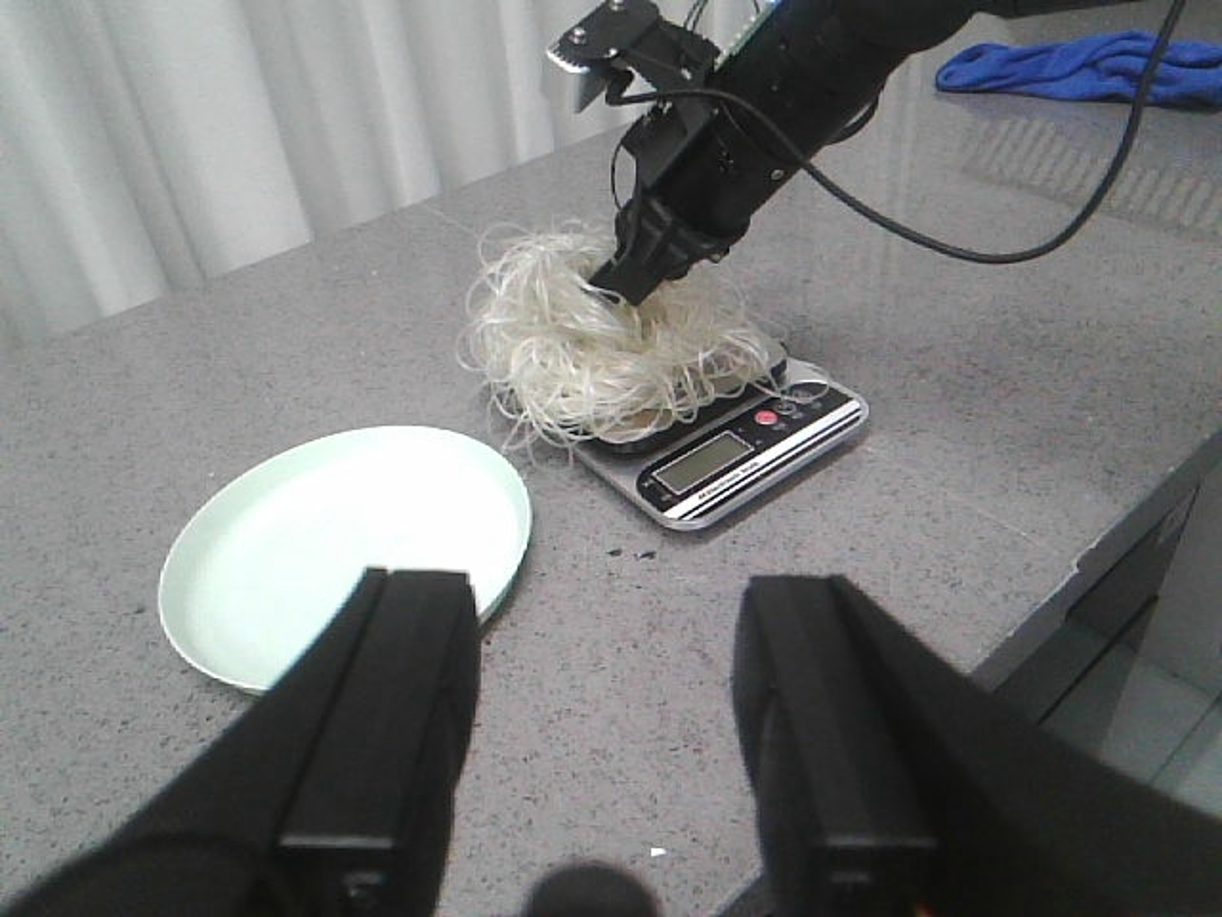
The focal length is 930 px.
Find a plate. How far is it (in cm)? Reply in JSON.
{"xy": [323, 545], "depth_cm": 49.3}
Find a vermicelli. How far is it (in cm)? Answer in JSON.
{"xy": [611, 356], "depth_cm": 50.3}
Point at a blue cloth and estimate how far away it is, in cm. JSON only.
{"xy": [1077, 69], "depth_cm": 93.1}
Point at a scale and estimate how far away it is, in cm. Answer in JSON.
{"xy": [736, 453], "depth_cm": 49.6}
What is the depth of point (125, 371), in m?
0.665
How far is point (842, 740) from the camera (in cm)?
8.8
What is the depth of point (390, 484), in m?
0.528
